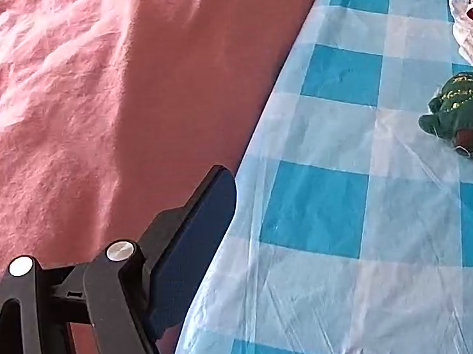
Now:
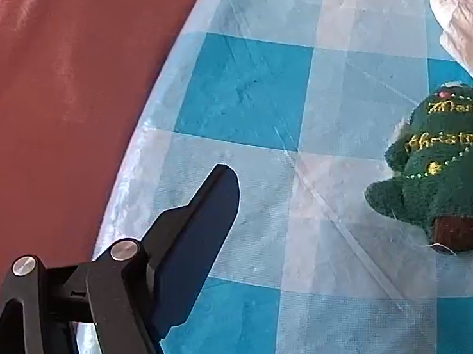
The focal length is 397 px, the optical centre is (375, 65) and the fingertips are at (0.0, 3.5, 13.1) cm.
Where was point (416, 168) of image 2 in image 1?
[446, 107]
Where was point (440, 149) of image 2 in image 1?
[459, 97]
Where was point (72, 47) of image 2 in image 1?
[226, 43]
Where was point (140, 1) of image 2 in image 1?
[266, 22]
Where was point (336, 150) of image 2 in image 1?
[399, 106]
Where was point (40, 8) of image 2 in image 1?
[201, 15]
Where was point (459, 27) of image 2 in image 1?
[470, 44]
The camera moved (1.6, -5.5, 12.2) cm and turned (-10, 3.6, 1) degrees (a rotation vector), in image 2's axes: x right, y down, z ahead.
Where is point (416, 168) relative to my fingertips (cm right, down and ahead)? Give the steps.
Match in image 1: (446, 107)
Lens distortion: small
Without the rotation = (446, 107) rotated by (10, -3.6, -1) degrees = (420, 36)
Parallax in y = 36 - 168 = -132 px
Pixels from centre = 36 - 65 = -29 px
Depth = (focal length * move down - pixels from centre * move ahead) / parallax = (397 * (-5.5) - (-29) * 12.2) / (-132) = (-2183.5 - (-353.8)) / (-132) = -1829.7 / (-132) = 13.9 cm
Right of the camera = (x - centre x) * depth / focal length = (416 - 375) * 13.9 / 397 = 1.4 cm
Down from the camera = (y - centre y) * depth / focal length = (168 - 65) * 13.9 / 397 = 3.6 cm
From the fingertips = (right, down, depth) - fingertips = (1.4, 3.6, 13.9) - (0.0, 3.5, 13.1) = (1.4, 0.1, 0.8) cm
Between the fingers? maybe
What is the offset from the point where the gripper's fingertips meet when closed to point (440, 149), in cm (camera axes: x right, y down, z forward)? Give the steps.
Match in image 1: (459, 97)
Lens distortion: small
Without the rotation = (459, 97) rotated by (10, -3.6, -1) degrees = (433, 26)
Parallax in y = 26 - 149 = -123 px
Pixels from centre = 26 - 65 = -39 px
Depth = (focal length * move down - pixels from centre * move ahead) / parallax = (397 * (-5.5) - (-39) * 12.2) / (-123) = (-2183.5 - (-475.8)) / (-123) = -1707.7 / (-123) = 13.9 cm
Right of the camera = (x - centre x) * depth / focal length = (440 - 375) * 13.9 / 397 = 2.3 cm
Down from the camera = (y - centre y) * depth / focal length = (149 - 65) * 13.9 / 397 = 2.9 cm
From the fingertips = (right, down, depth) - fingertips = (2.3, 2.9, 13.9) - (0.0, 3.5, 13.1) = (2.3, -0.6, 0.8) cm
Between the fingers? maybe
